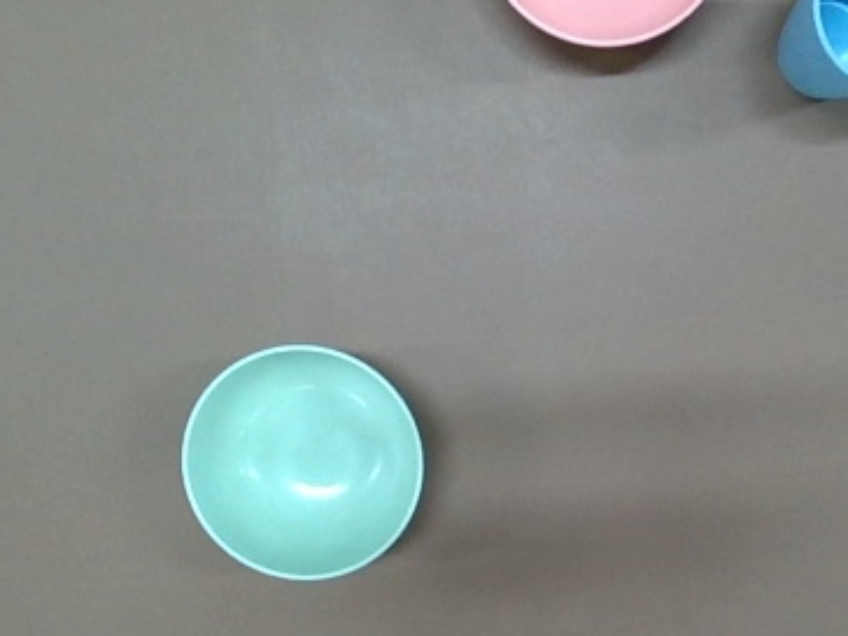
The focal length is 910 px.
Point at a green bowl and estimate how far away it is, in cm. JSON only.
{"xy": [304, 455], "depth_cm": 55.1}
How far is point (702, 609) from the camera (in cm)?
57.4
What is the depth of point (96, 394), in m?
0.553
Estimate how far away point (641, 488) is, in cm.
56.2
